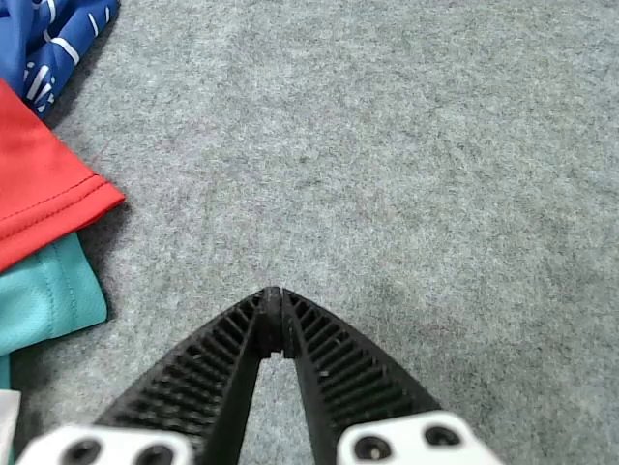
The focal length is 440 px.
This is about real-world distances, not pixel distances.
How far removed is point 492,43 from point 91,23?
21.2 cm

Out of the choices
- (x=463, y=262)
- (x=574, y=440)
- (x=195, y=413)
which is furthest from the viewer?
(x=463, y=262)

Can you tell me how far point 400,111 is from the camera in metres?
0.210

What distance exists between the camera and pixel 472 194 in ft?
0.615

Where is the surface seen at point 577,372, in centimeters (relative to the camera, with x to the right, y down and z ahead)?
(9.8, 5.1, 15.5)

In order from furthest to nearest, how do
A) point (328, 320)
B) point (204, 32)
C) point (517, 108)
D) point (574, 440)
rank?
point (204, 32)
point (517, 108)
point (574, 440)
point (328, 320)

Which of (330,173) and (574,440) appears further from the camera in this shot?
(330,173)

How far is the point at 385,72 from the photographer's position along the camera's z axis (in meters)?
0.221

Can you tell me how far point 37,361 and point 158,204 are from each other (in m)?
0.079

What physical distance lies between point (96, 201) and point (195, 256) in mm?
44

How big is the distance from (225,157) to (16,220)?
8.8 cm

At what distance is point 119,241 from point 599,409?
0.194 m

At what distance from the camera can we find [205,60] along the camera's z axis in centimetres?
23.5

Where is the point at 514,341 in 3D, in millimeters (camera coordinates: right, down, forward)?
(79, 42, 161)

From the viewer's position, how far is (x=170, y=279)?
18.4 cm

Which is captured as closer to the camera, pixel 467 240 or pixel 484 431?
pixel 484 431

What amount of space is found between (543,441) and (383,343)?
0.060m

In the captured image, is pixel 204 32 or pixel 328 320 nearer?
pixel 328 320

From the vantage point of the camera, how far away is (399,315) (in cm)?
16.9

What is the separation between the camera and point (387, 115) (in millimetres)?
210

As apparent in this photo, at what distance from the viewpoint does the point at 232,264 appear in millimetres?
184

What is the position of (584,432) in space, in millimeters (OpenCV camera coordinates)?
(96, 68, 146)

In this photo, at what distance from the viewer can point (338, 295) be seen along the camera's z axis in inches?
6.86
